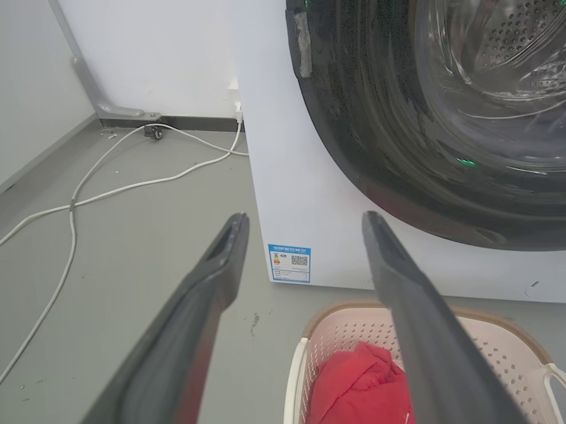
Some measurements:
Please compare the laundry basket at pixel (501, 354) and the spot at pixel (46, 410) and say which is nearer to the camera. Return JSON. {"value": "laundry basket at pixel (501, 354)"}
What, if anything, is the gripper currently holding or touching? The gripper does not appear to be holding or touching anything.
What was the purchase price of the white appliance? Cannot be determined from the photo.
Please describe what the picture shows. The picture shows an open gripper in front of a white front-loading washing machine with a dark round door, with a light-coloured basket containing red fabric below and white cables on the grey floor to the left.
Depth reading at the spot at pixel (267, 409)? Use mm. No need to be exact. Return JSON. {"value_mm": 442}
